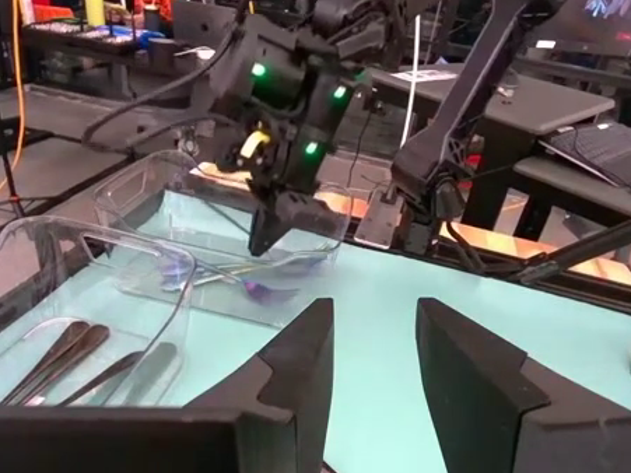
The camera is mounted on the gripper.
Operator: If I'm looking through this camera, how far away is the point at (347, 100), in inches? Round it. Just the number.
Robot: 17
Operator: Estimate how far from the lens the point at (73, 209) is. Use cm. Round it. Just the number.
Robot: 222
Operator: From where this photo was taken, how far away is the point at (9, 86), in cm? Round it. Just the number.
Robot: 317
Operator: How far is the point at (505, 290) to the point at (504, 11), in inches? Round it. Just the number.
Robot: 13
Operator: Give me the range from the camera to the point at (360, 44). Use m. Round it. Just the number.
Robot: 0.40
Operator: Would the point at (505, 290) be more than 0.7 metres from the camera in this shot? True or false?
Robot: false
